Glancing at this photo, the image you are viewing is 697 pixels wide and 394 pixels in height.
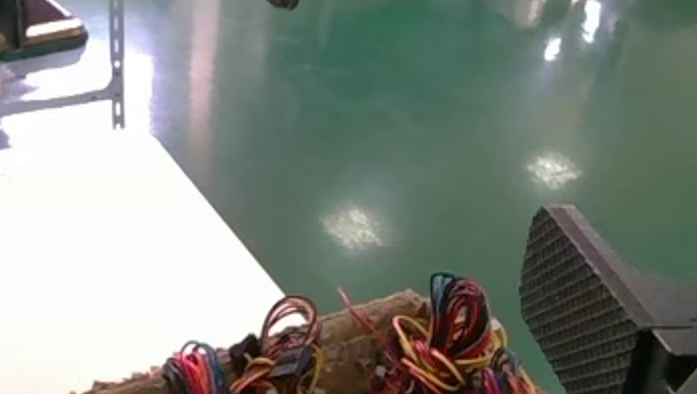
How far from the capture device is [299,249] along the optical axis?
1.890m

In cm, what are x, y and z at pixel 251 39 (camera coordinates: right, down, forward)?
(-30.8, -49.2, 270.1)

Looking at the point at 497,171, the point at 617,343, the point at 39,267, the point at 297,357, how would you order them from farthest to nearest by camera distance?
the point at 497,171
the point at 39,267
the point at 297,357
the point at 617,343

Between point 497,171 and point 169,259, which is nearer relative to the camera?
point 169,259

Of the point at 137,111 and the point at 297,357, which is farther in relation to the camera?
the point at 137,111

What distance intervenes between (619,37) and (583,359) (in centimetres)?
300.7

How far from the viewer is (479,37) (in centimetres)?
287.1

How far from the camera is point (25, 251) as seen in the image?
33.23 inches

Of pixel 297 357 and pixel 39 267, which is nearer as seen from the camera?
pixel 297 357

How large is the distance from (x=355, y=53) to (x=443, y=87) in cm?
30.0

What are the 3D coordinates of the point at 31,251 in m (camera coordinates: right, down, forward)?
(-0.321, 0.056, 0.845)

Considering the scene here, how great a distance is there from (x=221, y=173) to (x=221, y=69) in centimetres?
54.2

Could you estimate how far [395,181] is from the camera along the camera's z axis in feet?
7.032

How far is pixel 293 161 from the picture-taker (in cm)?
215.9

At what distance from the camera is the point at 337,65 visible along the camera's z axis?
8.587ft

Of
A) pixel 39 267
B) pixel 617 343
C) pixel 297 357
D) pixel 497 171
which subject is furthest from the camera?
pixel 497 171

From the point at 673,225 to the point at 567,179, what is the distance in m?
0.250

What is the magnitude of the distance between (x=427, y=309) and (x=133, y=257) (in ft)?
1.488

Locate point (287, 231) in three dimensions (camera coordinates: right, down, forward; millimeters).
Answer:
(-141, 75, 1937)

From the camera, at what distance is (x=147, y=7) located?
2829mm

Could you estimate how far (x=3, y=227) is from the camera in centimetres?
87.2

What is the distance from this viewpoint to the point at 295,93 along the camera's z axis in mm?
2439

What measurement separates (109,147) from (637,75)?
2099 millimetres
